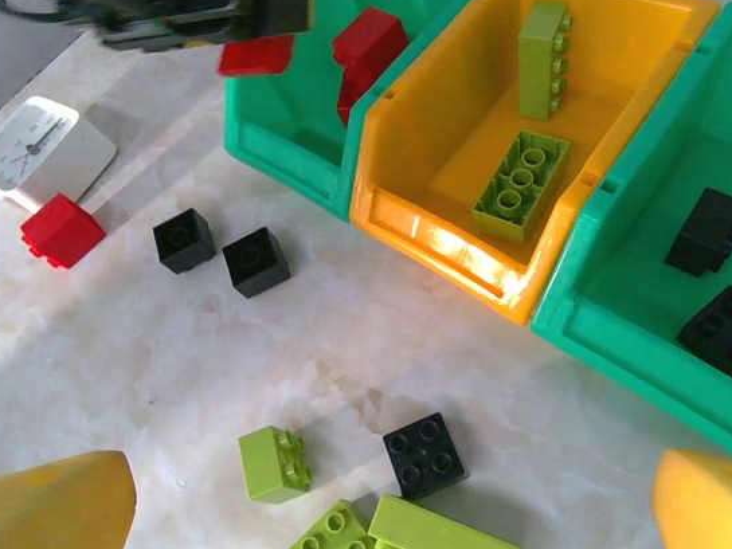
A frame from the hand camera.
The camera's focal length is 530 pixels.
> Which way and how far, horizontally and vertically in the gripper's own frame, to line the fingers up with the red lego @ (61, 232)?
left 23.6cm and down 6.2cm
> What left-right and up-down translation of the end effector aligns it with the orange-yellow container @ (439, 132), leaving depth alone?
right 3.0cm and up 1.2cm
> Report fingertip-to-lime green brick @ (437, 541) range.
15.4cm
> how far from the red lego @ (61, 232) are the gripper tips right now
37.5cm
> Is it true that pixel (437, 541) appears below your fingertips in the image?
yes
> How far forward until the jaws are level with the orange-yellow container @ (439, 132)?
26.0cm
